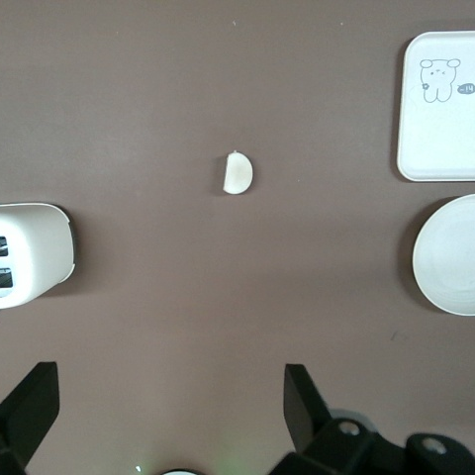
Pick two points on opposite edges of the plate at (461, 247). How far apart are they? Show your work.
True size ≈ 19.2 cm
Edges: (460, 198), (460, 314)
Size in the image = 314 - 198 = 116 px
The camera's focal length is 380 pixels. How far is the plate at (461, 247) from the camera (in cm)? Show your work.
Depth = focal length · true size / size in the image = 380 · 19.2 / 116 = 62.9 cm
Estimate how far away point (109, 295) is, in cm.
65.9
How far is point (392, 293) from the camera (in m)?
0.645
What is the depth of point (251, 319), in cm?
65.8
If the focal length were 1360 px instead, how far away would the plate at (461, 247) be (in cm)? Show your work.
Depth = focal length · true size / size in the image = 1360 · 19.2 / 116 = 225.1 cm
